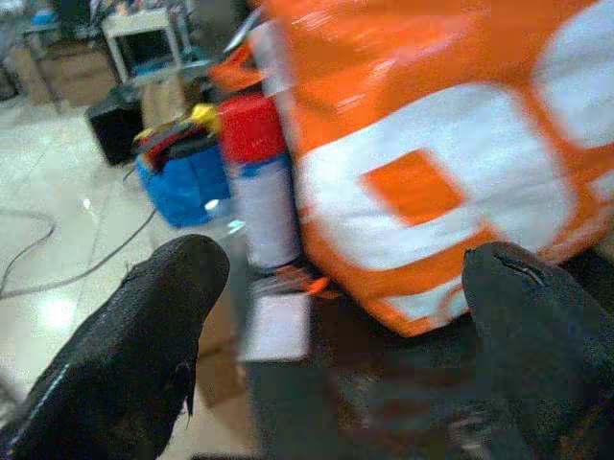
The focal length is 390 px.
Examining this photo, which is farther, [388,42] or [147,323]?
[388,42]

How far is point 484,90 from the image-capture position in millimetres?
270

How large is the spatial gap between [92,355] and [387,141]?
0.258m

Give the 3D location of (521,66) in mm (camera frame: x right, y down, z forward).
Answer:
(145, -111, 266)

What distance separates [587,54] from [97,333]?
33.9 cm

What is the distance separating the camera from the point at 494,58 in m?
0.262

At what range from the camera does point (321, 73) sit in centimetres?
28.4

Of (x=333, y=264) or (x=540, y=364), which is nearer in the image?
(x=540, y=364)

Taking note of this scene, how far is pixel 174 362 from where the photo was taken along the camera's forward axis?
7.3cm

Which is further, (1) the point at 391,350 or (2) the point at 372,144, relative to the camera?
(1) the point at 391,350

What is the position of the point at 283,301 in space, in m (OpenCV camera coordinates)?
(-0.031, 0.084, 0.452)

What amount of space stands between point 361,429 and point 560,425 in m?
0.304

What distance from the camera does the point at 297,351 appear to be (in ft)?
1.309

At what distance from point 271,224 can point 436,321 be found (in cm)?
19.9

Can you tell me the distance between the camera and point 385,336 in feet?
1.317

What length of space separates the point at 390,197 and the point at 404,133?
0.164ft

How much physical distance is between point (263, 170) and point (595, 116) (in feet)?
0.925

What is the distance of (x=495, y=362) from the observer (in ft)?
0.269

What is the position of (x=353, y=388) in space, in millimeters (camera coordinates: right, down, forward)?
(40, 149, 363)

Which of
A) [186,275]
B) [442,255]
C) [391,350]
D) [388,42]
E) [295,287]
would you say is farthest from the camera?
[295,287]

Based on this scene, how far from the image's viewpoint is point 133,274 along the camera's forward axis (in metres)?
0.076

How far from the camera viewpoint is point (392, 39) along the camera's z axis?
0.846ft

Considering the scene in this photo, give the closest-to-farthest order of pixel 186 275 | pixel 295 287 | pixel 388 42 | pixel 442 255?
pixel 186 275
pixel 388 42
pixel 442 255
pixel 295 287
